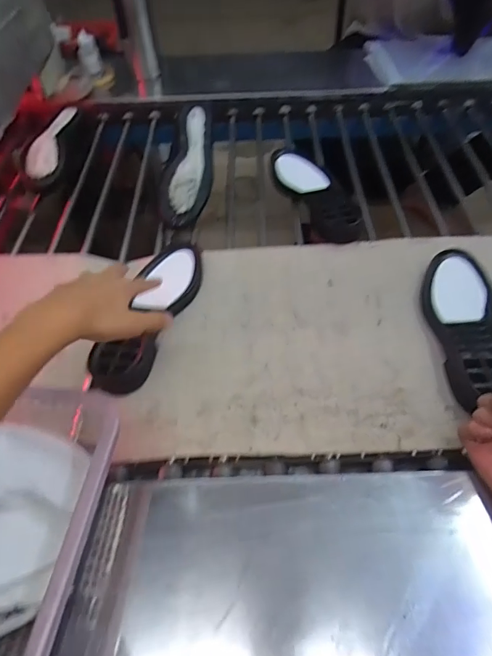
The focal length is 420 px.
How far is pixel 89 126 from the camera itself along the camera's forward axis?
90.6cm

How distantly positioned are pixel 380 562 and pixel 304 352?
245 millimetres

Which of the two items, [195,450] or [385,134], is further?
[385,134]

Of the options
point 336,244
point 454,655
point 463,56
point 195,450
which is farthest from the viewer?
point 463,56

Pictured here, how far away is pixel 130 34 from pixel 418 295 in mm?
838

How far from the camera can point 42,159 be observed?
73.4 centimetres

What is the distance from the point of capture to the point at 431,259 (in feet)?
2.030

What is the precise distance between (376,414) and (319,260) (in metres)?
0.255

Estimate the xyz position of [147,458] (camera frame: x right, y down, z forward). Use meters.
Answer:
(-0.110, 0.145, 0.471)

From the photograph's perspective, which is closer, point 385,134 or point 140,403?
point 140,403

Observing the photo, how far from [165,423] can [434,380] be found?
0.327 meters

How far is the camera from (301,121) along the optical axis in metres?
0.910

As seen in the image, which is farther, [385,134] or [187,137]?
[385,134]

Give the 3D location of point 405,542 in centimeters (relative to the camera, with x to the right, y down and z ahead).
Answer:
(15.1, 20.2, 40.0)

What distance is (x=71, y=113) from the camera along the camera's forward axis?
32.27 inches

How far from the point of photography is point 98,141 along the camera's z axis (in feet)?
2.879

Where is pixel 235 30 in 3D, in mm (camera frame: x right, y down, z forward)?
(-60, -1658, 2363)

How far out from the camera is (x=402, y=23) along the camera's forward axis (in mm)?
1155

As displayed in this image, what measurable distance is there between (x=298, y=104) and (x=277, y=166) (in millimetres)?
268

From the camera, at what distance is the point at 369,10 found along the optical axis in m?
1.216

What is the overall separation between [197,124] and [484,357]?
58.5 centimetres

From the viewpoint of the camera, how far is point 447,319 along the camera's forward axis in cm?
55.2

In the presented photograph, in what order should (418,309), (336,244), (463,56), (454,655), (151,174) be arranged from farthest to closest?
(463,56), (151,174), (336,244), (418,309), (454,655)
